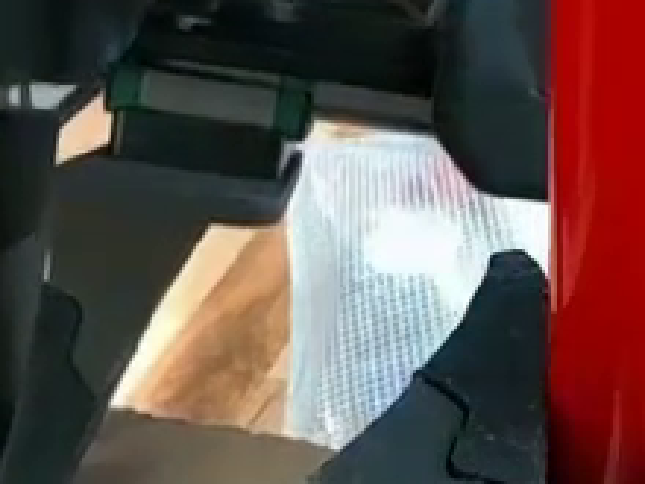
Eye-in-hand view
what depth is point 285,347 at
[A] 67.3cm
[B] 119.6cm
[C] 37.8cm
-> [C]
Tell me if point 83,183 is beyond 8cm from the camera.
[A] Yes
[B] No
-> [A]
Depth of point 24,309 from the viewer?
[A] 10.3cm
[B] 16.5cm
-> [B]
